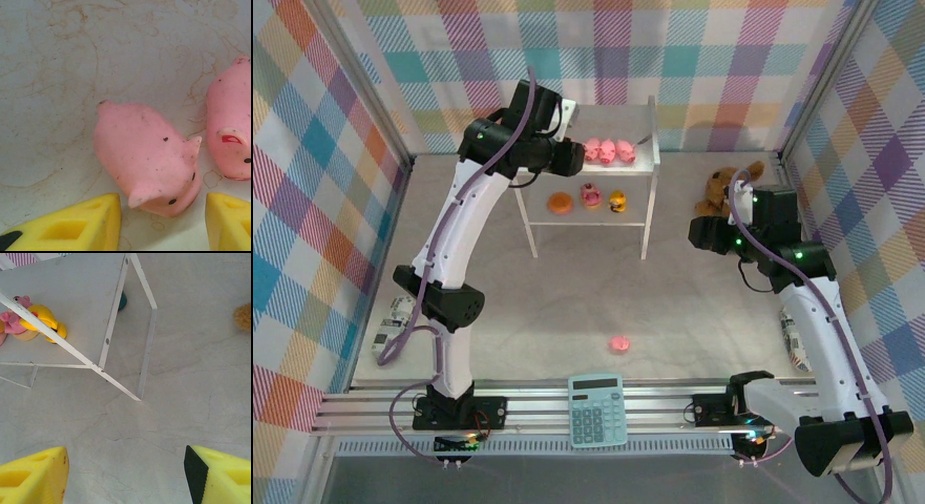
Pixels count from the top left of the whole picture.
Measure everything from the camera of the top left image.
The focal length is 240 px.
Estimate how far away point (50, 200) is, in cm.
9.6
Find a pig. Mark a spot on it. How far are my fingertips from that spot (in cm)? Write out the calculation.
Where the fingertips would meet: pixel (163, 205), depth ~ 9.3 cm
Pig: pixel (147, 160), depth ~ 7.9 cm
Ahead = object depth - fingertip depth = 7.9 - 9.3 = -1.4 cm
Right of the fingertips ~ -0.5 cm
Down from the fingertips ~ -2.0 cm
Distance = sqrt(ahead**2 + right**2 + down**2) = sqrt((-1.4)**2 + (-0.5)**2 + (-2.0)**2) = 2.5 cm
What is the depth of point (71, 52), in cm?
11.7
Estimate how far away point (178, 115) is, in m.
0.11
